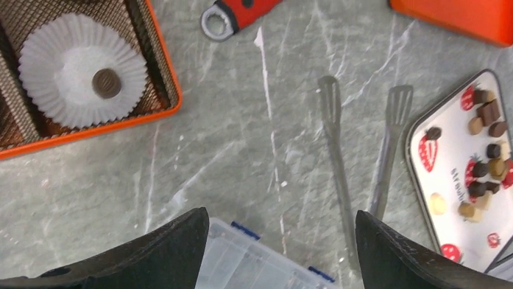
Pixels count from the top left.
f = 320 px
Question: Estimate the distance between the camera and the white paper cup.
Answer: approximately 25.4 centimeters

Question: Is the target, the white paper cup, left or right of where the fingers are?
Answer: left

